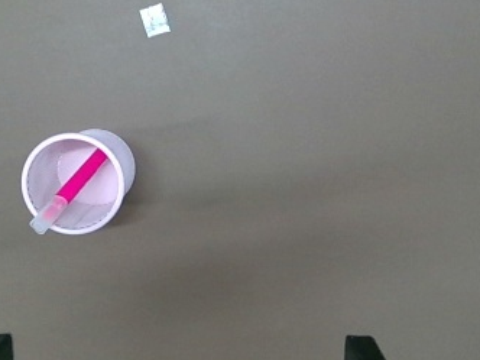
Tell me the horizontal and vertical moves to align the end effector with the small paper scrap at pixel 152,19.
=> 2.2 in to the left, 5.7 in up.
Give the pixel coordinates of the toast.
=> I'd need a view that shows the toast, and this one doesn't.
